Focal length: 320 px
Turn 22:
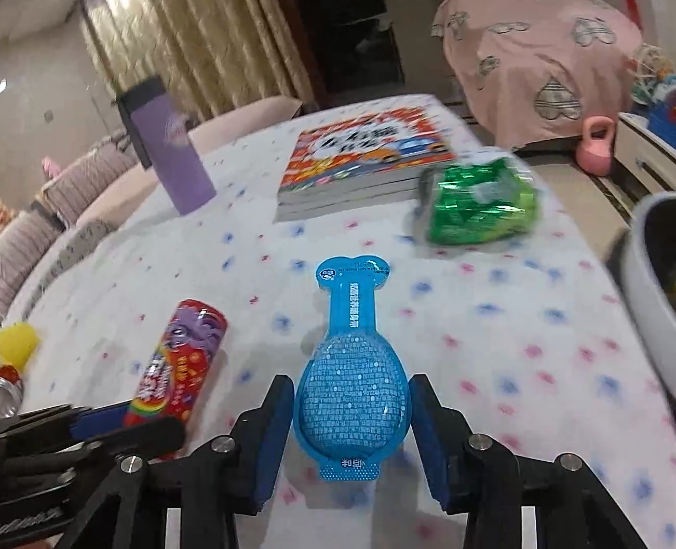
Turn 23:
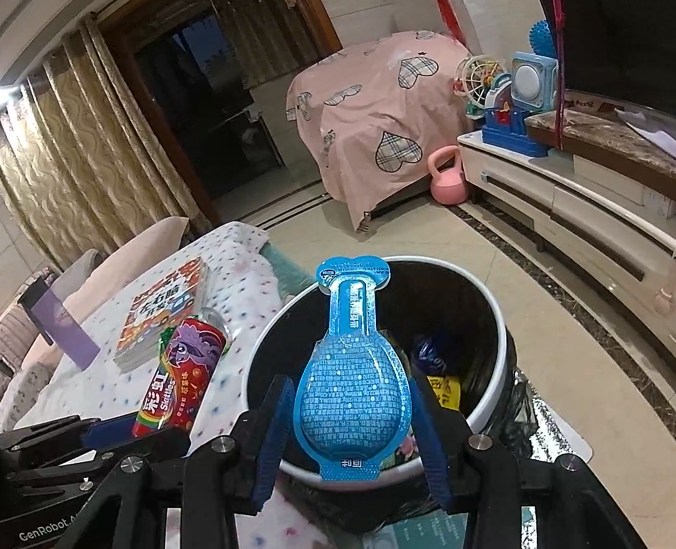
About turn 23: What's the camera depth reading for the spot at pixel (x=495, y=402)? around 15.1 centimetres
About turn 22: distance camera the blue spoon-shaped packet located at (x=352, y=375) around 10.4 centimetres
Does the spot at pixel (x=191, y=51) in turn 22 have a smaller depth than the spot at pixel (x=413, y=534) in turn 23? no
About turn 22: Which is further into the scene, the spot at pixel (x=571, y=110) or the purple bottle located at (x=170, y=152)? the spot at pixel (x=571, y=110)
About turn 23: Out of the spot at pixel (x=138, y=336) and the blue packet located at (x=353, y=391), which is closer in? the blue packet located at (x=353, y=391)
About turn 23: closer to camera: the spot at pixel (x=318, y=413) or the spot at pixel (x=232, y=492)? the spot at pixel (x=232, y=492)
